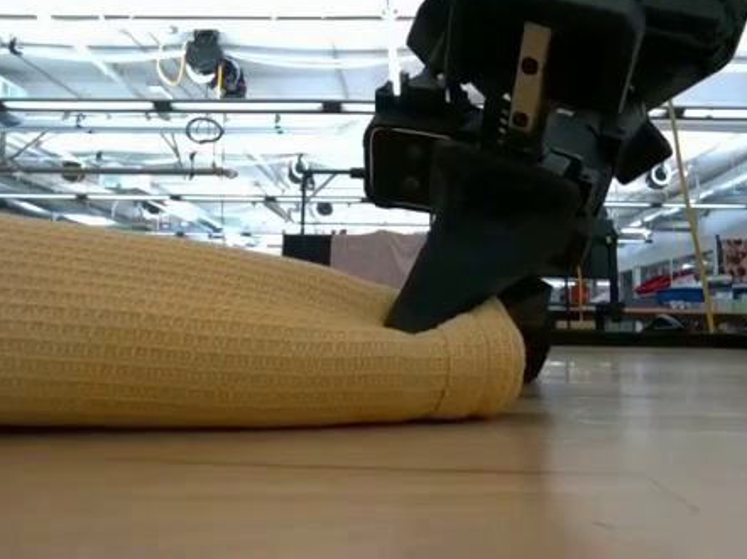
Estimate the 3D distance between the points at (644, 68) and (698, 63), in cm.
2.8
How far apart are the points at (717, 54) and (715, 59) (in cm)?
0.3
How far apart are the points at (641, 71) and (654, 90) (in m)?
0.01
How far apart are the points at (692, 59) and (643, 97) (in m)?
0.03
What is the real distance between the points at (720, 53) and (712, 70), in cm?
1.1
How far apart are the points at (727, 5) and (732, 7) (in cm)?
0.3
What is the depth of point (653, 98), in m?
0.31
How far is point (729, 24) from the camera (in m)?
0.29
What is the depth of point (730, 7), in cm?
29.2
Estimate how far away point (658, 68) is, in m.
0.29
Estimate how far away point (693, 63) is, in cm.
29.0
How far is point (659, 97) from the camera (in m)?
0.31
